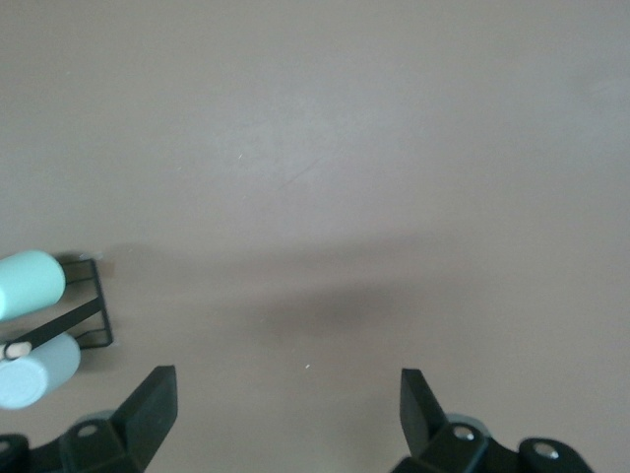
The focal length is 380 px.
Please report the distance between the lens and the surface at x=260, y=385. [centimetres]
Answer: roughly 58.3 centimetres
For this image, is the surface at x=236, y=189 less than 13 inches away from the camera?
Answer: no
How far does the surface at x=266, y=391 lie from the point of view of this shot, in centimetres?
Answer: roughly 58.5 centimetres
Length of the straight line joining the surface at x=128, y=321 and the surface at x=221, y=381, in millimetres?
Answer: roughly 166 millimetres
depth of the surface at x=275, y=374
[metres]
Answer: roughly 0.582 metres
